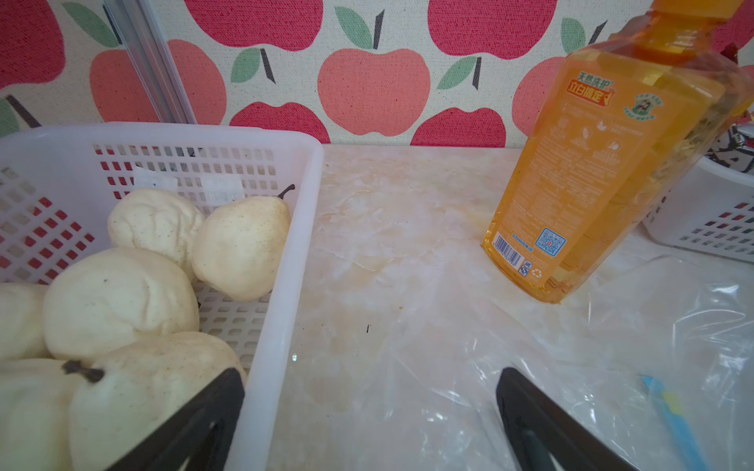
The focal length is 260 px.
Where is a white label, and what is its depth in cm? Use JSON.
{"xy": [224, 188], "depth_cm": 26.0}
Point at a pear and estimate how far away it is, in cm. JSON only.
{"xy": [239, 242], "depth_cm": 19.1}
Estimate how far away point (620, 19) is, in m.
0.396
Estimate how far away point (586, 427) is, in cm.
18.7
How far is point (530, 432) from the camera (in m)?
0.079
